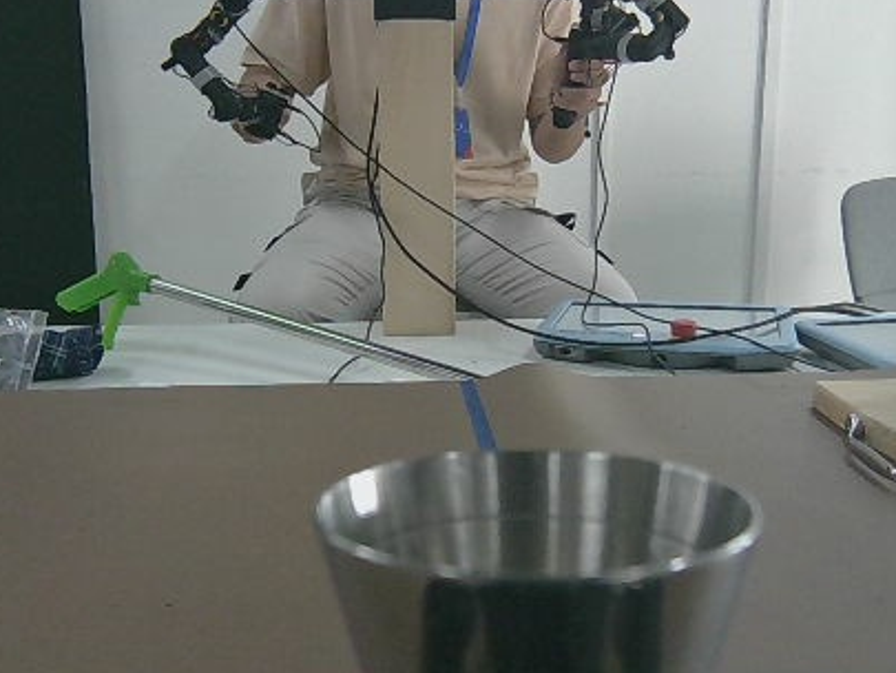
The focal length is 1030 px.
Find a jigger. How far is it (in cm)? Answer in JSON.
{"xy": [536, 598], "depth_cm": 19.0}
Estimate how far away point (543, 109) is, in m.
1.80
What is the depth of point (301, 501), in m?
0.51
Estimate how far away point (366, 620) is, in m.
0.21
